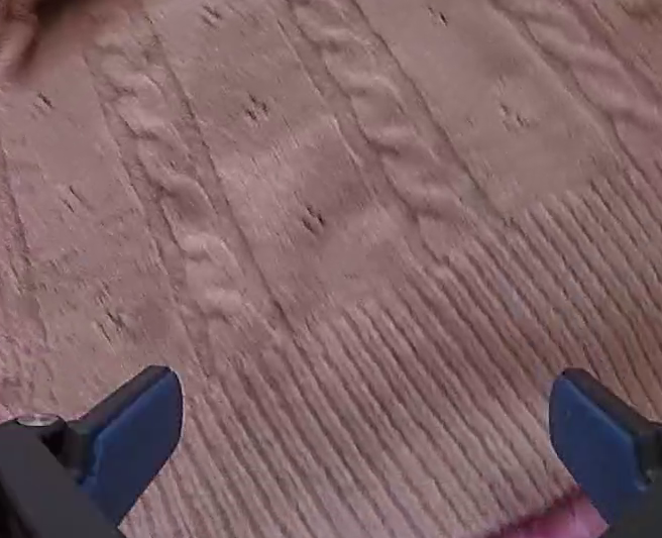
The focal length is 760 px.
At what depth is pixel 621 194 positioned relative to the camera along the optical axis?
0.199m

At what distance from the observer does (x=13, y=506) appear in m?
0.080

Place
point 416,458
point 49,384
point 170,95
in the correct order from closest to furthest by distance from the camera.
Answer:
point 416,458 → point 49,384 → point 170,95

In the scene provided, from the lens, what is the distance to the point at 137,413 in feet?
0.397

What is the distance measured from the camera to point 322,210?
0.218 metres

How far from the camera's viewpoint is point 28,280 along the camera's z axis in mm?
218

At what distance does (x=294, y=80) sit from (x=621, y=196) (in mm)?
112

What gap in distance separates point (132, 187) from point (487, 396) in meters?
0.127

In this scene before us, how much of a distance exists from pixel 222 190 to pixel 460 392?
9.5 centimetres

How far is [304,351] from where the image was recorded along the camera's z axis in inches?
7.75

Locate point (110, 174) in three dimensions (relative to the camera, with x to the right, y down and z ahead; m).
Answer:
(-0.072, -0.030, 0.238)

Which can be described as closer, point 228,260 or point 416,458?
point 416,458

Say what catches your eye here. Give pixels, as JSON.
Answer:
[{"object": "dusty-pink cable-knit cardigan", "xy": [363, 136]}]

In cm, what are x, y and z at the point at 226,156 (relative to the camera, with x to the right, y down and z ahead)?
(-3.3, -3.5, 23.4)

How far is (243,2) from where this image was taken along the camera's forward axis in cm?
26.4

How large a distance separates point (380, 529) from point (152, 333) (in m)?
0.082

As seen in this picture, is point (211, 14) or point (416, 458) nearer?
point (416, 458)

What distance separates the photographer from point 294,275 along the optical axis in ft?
0.685
